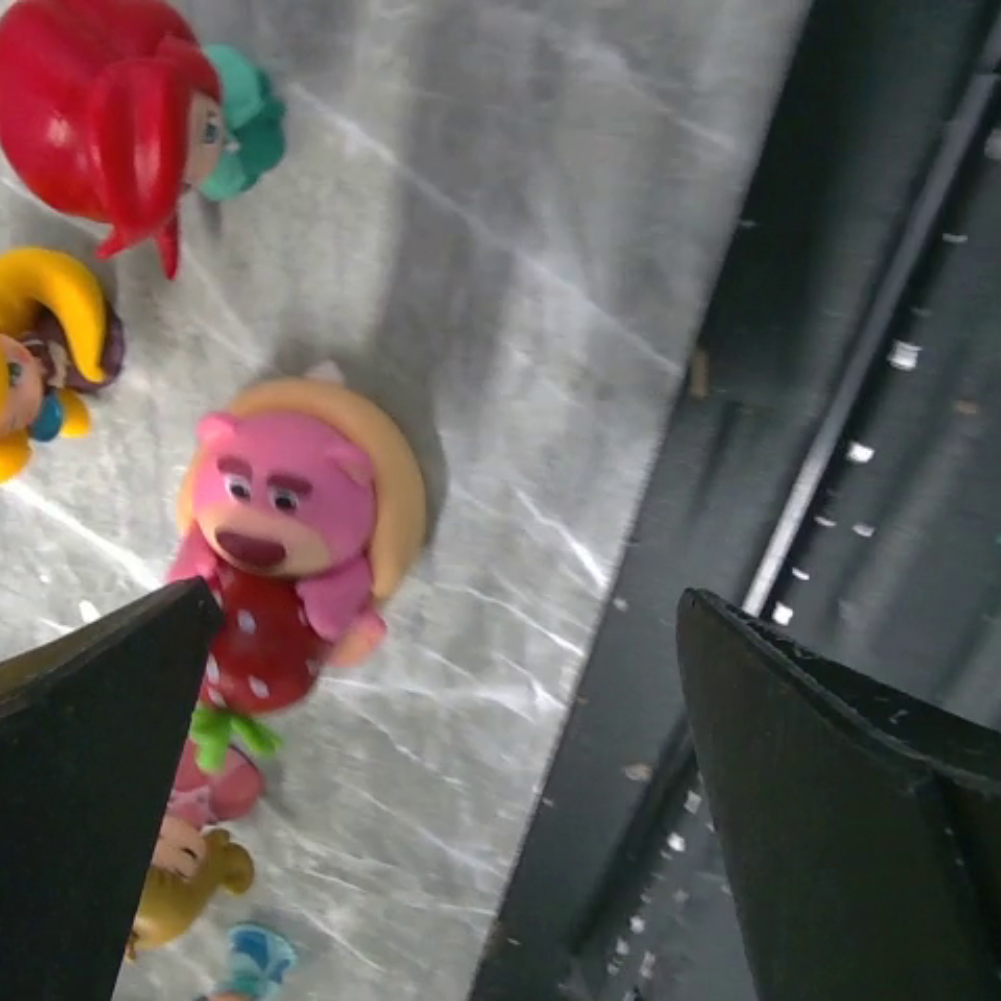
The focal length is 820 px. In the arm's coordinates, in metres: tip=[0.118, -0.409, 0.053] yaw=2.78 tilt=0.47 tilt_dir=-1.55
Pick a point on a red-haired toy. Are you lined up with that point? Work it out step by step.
Red-haired toy: at (115, 115)
Where the gripper would land: (482, 504)
Offset right in the image ≈ -0.042 m
Offset up in the image ≈ 0.081 m
Image right, in the arm's axes = (cos(yaw), sin(yaw)) = (cos(2.78), sin(2.78)) = (-0.935, 0.354)
Image up, in the arm's axes = (-sin(yaw), cos(yaw)) = (-0.354, -0.935)
Move = offset right × image right + offset up × image up = -0.042 × (-0.935, 0.354) + 0.081 × (-0.354, -0.935) = (0.011, -0.091) m
New position = tip + move = (0.118, -0.409) + (0.011, -0.091) = (0.129, -0.500) m
Length of the move = √(0.011² + (-0.091)²) = 0.092 m
Lined up (within 0.02 m)? 0.092 ≥ 0.02, so no
